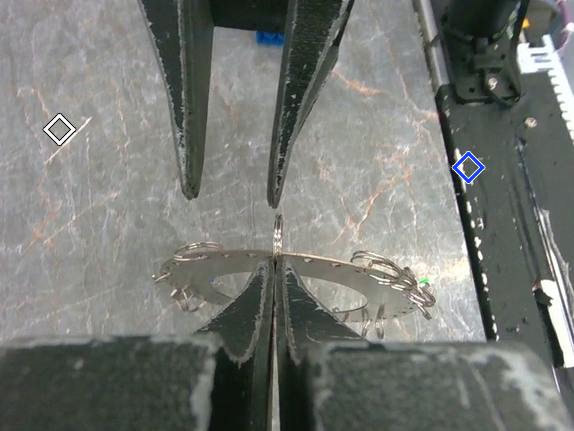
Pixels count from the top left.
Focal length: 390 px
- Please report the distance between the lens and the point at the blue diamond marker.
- ~373 mm
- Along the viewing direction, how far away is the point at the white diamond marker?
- ~413 mm
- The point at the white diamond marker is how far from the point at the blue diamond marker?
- ~424 mm
